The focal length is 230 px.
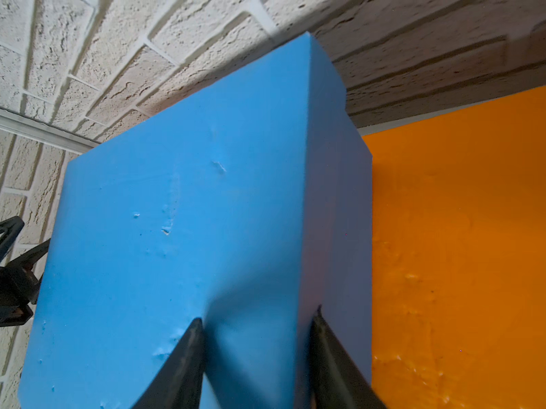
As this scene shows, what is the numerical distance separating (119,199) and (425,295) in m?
0.22

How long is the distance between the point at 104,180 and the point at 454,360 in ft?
0.89

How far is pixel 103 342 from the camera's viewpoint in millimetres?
139

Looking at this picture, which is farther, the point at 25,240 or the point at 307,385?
the point at 25,240

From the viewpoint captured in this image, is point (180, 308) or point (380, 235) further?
point (380, 235)

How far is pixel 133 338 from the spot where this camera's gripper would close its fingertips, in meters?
0.08

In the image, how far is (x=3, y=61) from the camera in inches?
12.03

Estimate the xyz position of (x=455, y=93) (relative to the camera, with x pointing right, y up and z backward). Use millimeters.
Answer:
(207, 118, -272)

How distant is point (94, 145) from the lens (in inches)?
22.76

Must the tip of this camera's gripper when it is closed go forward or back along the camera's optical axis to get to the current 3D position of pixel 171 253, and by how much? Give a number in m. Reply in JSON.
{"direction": "forward", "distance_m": 0.022}

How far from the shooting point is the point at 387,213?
182 mm

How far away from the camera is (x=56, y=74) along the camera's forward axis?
0.32m

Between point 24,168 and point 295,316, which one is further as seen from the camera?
point 24,168

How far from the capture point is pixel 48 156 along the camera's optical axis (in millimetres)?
537

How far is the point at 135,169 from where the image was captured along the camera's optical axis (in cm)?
15.6

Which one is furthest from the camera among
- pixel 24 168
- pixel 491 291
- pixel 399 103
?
pixel 24 168

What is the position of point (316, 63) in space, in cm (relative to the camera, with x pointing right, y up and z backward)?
(1.7, 5.4, -9.4)

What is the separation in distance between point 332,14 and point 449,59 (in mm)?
126

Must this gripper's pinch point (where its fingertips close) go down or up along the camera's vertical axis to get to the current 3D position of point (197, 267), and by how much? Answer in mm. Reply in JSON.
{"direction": "up", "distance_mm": 22}

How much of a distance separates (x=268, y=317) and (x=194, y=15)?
255 millimetres

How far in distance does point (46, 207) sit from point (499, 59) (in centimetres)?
84.3

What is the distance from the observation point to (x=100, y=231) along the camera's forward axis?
0.17m

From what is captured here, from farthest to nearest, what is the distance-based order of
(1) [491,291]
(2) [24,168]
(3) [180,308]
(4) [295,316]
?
(2) [24,168], (1) [491,291], (3) [180,308], (4) [295,316]

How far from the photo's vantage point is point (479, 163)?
155mm

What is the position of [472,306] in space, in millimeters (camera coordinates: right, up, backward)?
(118, -56, -143)

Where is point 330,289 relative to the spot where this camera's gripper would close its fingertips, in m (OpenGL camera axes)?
(0.029, 0.015, -0.005)

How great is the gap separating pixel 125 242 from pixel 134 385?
0.07 meters
